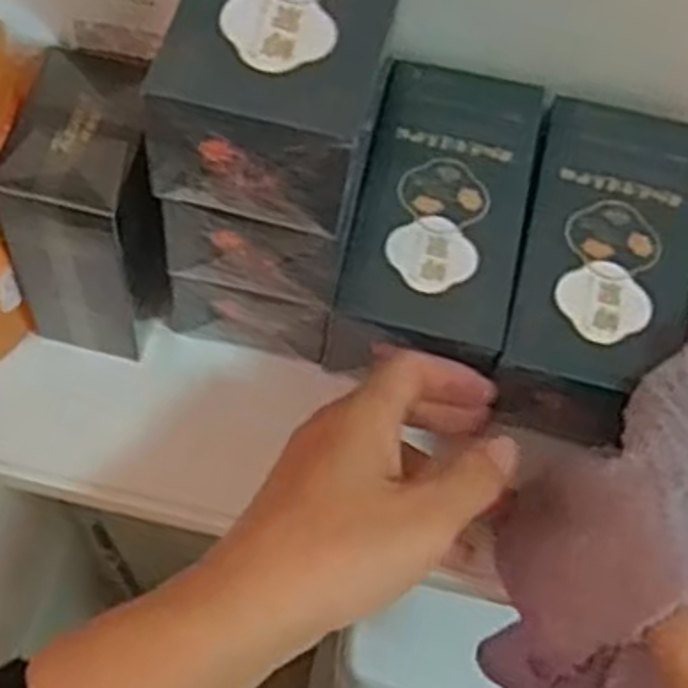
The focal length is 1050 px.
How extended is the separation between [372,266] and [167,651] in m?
0.18

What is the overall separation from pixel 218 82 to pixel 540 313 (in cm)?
17.1

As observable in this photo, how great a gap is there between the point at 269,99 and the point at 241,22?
3.0 cm

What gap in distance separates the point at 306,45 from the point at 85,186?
9.4 cm

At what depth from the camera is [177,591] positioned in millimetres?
330

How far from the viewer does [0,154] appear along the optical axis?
1.185ft

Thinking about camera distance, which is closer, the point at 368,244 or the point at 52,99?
the point at 52,99

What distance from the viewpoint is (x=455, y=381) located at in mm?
421

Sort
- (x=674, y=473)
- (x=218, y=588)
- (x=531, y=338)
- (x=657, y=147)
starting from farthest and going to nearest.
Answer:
(x=657, y=147) > (x=531, y=338) > (x=674, y=473) > (x=218, y=588)

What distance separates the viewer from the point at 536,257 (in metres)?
0.43

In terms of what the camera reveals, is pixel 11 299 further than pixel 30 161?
Yes

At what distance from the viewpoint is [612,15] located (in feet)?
1.61

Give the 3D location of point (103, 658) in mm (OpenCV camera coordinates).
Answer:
(-74, 96, 317)

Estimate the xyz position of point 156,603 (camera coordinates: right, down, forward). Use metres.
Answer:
(-0.059, 0.082, 0.327)

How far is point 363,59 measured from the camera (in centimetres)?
32.2

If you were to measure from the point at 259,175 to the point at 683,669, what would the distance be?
204 millimetres

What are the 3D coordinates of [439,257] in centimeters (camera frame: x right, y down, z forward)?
(3.8, -3.5, 42.8)

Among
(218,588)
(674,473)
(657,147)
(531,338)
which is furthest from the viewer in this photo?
(657,147)

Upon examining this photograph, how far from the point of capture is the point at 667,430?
0.38 m

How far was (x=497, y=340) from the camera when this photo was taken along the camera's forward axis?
1.369ft

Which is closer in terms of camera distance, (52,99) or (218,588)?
(218,588)

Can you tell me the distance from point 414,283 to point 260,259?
7.0cm

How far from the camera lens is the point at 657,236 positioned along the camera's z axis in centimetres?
44.0
